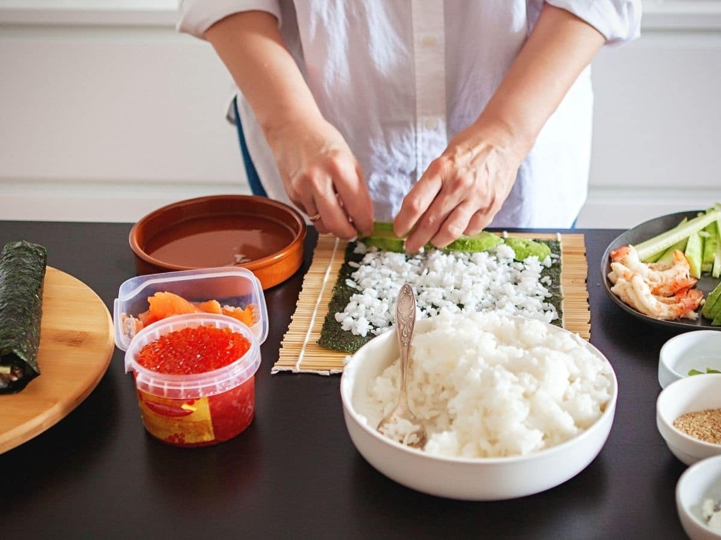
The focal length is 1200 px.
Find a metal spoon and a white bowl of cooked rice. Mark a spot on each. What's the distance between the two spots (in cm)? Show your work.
Metal spoon: at (404, 346), depth ≈ 89.6 cm
White bowl of cooked rice: at (483, 406), depth ≈ 82.3 cm
Difference across the image ≈ 6.3 cm
Depth difference = 89.6 - 82.3 = 7.3 cm
Straight-line distance = sqrt(difference across the image^2 + depth difference^2) = sqrt(6.3^2 + 7.3^2) = 9.6 cm
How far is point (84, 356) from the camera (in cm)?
94.3
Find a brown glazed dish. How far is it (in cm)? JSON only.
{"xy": [220, 237], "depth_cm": 116.3}
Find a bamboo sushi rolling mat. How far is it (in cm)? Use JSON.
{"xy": [327, 278], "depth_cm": 111.7}
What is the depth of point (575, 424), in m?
0.823
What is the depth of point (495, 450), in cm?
80.7
